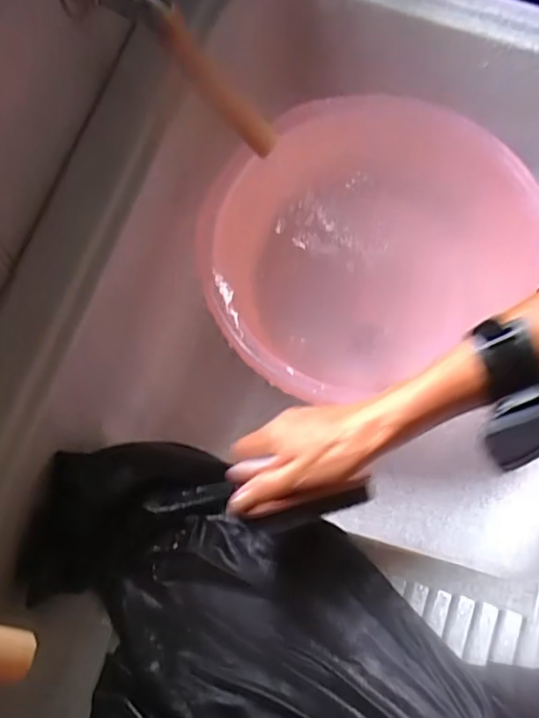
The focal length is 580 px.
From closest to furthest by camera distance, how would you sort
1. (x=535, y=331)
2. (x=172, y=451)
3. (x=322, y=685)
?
(x=535, y=331)
(x=322, y=685)
(x=172, y=451)

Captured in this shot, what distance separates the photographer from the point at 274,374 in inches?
22.15

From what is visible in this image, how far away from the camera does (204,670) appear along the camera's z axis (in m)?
0.417

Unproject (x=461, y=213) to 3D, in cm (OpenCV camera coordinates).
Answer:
(20.7, -14.4, 67.1)

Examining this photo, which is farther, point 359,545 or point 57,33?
point 57,33

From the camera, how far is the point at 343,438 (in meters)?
0.390

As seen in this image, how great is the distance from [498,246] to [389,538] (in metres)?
0.333

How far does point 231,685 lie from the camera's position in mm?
409

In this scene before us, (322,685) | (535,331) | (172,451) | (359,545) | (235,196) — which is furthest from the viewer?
(235,196)

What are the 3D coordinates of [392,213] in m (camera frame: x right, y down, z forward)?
(0.135, -0.145, 0.681)

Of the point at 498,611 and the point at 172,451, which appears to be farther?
the point at 172,451

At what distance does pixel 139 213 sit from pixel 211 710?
17.90 inches

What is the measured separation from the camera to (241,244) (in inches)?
25.89

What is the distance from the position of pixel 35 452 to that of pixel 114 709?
0.735 feet

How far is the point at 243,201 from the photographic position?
639mm

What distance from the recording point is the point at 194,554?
0.486 m

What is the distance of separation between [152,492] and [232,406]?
0.565ft

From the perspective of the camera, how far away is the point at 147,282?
636 millimetres

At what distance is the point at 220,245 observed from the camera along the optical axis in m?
0.653

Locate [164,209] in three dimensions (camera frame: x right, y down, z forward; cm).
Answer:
(-9.8, -13.1, 62.0)

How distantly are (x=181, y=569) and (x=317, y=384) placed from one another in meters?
0.210

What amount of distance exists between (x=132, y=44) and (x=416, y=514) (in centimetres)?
49.0

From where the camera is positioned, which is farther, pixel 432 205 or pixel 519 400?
pixel 432 205
